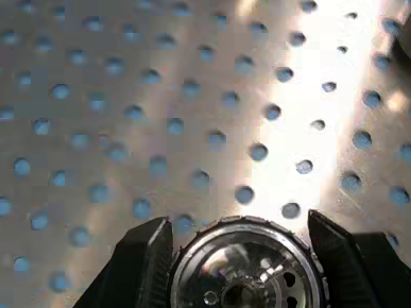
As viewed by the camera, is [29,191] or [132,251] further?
[29,191]

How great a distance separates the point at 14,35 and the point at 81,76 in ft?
0.12

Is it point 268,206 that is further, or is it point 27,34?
point 27,34

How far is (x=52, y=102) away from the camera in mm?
155

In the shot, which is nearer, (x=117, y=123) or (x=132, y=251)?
(x=132, y=251)

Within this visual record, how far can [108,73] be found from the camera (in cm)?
15.7

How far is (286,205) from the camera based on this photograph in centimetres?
13.3

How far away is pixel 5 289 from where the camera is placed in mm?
134

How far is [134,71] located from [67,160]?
4.1cm

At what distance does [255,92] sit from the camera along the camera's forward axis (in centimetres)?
14.9

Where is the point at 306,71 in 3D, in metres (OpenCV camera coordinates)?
(0.036, -0.029, 0.150)

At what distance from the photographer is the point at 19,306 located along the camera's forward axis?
131mm

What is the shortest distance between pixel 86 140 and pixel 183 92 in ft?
0.13

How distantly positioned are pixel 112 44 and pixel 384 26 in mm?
101

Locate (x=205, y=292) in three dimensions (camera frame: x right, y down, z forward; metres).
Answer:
(0.000, 0.033, 0.097)

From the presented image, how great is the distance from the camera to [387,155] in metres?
0.14

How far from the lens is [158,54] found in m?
0.16
